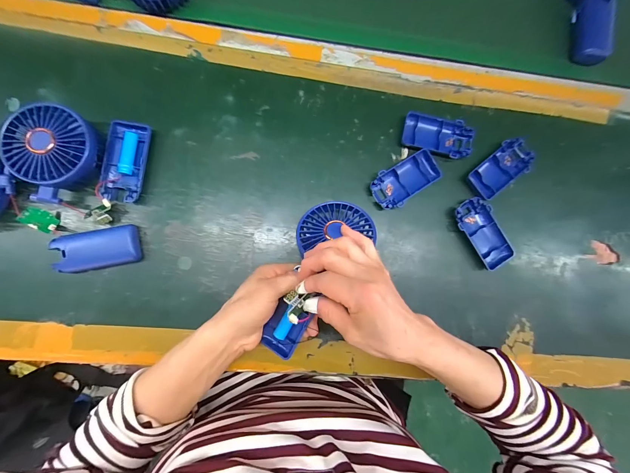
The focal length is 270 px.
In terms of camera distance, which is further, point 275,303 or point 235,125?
point 235,125

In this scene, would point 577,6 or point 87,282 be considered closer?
point 87,282

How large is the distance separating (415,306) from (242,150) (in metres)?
0.308

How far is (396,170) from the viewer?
357mm

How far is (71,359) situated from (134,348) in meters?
0.067

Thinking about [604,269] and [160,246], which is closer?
[160,246]

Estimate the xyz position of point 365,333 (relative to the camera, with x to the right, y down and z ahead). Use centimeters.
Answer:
(4.1, 7.8, 21.9)

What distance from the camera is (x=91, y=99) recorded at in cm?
34.3

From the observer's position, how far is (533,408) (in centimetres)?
23.9

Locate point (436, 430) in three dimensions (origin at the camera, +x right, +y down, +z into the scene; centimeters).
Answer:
(55.2, 87.8, 123.4)

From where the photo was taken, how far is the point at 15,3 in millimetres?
337

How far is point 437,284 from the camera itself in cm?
36.6

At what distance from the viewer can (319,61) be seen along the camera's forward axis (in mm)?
368

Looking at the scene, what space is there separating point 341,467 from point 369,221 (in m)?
0.222

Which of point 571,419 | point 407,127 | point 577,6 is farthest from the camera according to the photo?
point 577,6

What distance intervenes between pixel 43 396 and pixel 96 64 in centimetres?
56.1

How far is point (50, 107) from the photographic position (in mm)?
293

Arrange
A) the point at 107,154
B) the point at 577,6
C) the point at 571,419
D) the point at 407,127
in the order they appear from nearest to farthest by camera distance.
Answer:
1. the point at 571,419
2. the point at 107,154
3. the point at 407,127
4. the point at 577,6

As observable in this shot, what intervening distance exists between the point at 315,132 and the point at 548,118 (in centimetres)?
35.4

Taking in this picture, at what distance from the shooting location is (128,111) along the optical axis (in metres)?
0.351

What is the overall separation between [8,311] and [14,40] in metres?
0.325

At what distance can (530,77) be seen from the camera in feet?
1.300

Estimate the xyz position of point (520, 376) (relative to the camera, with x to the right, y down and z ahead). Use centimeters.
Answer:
(19.1, 13.0, 25.3)
